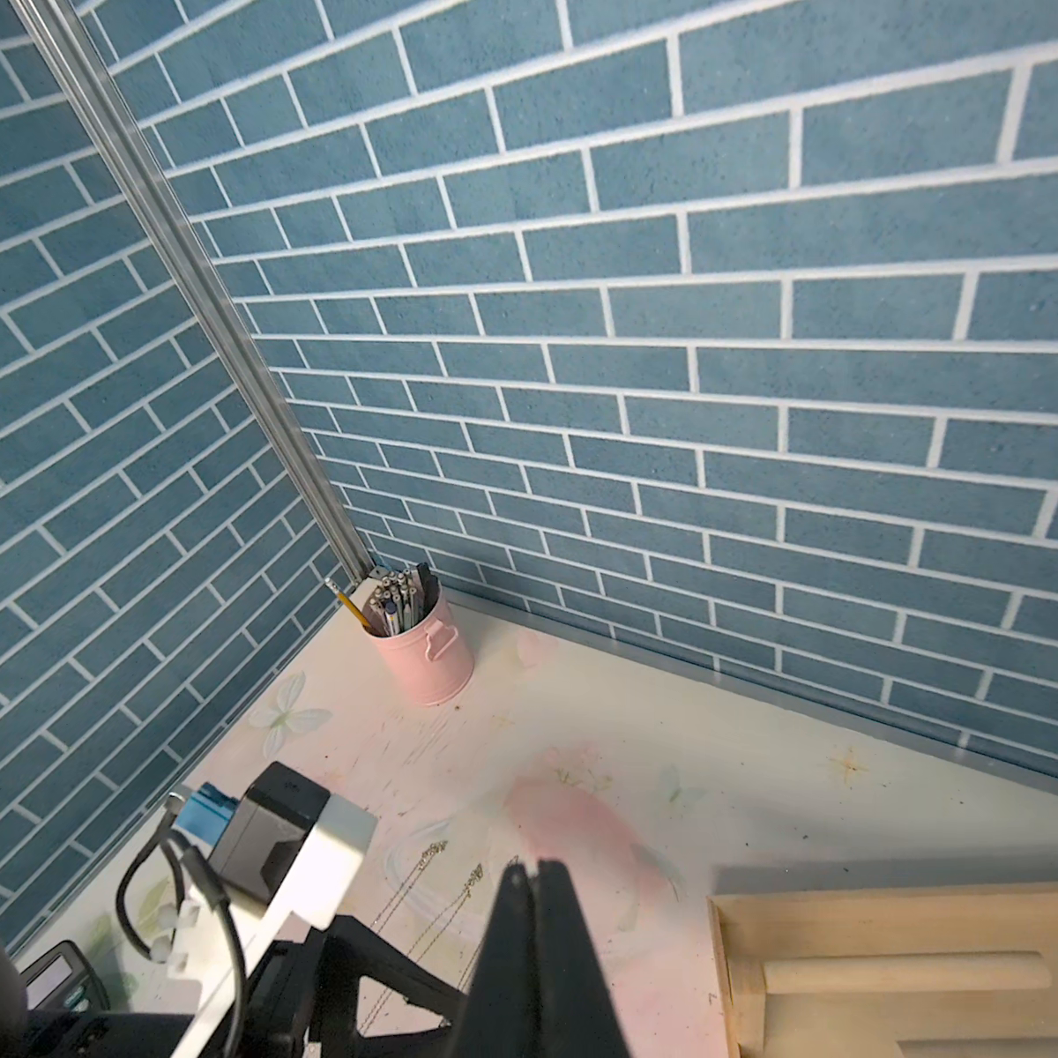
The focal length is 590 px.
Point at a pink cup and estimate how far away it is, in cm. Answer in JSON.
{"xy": [428, 655], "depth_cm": 63.9}
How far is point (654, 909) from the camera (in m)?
0.49
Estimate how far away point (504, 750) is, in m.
0.62
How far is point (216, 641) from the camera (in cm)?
77.9
